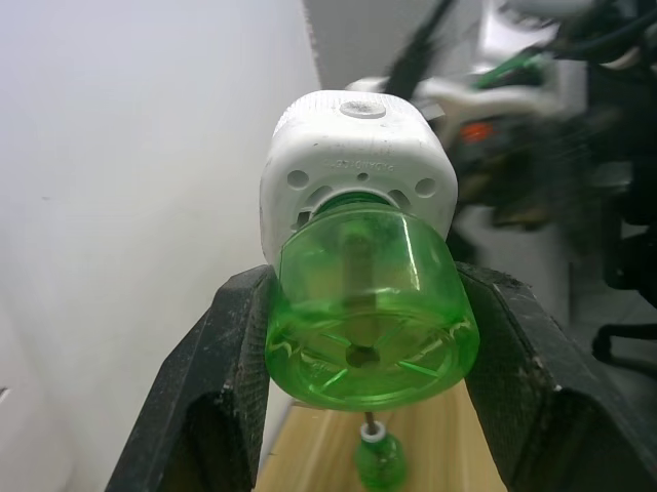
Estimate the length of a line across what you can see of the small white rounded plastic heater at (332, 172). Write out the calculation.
Real size: about 4.7 cm
Edge pixels: (259, 186), (444, 153)
Size in pixels = sqrt((444 - 259)^2 + (186 - 153)^2) = 188 px
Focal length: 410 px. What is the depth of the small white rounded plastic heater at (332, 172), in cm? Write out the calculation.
Distance from the camera = focal length * real size / size in pixels = 410 * 4.7 / 188 = 10.2 cm
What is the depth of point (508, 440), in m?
0.066
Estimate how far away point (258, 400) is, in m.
0.073
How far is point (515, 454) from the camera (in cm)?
6.5
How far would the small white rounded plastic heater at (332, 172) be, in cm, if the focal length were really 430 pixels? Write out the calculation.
Distance from the camera = focal length * real size / size in pixels = 430 * 4.7 / 188 = 10.8 cm
